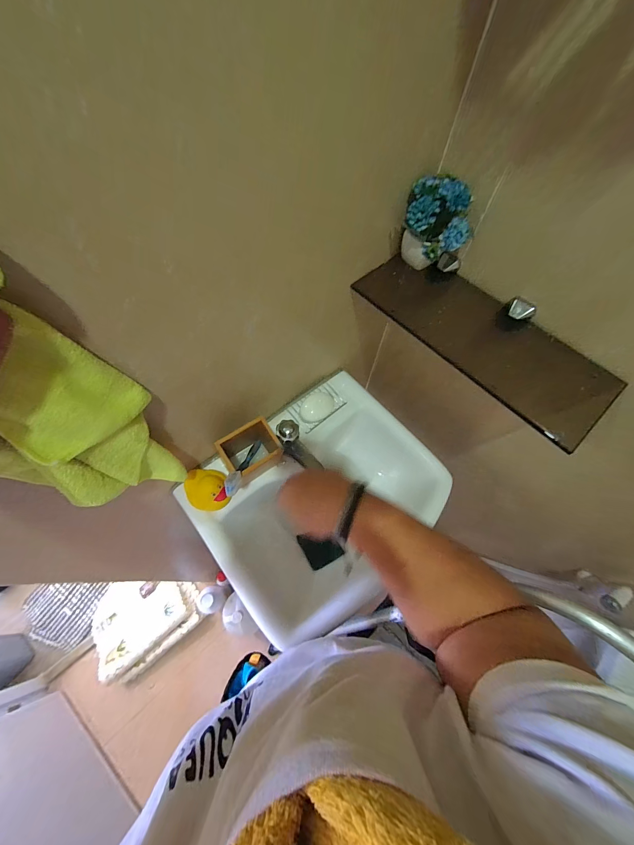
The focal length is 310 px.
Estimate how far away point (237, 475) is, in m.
0.494
